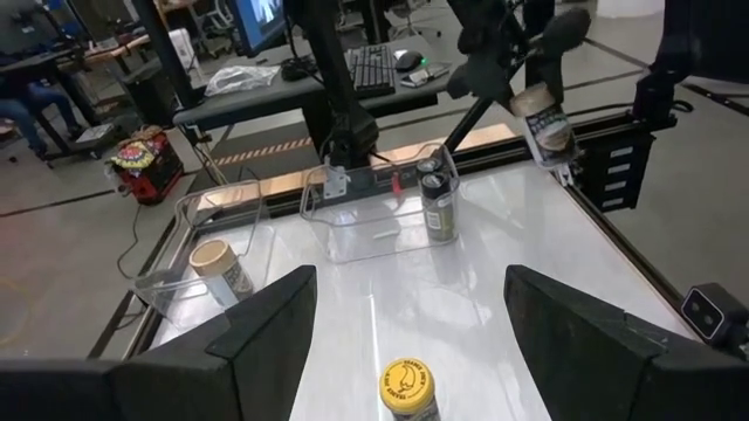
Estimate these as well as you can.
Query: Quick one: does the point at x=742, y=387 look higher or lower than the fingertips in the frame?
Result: lower
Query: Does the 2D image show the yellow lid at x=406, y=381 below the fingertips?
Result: yes
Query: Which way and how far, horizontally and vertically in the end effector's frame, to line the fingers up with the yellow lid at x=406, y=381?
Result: right by 15 millimetres and down by 202 millimetres
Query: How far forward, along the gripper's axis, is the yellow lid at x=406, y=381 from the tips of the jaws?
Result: around 171 millimetres
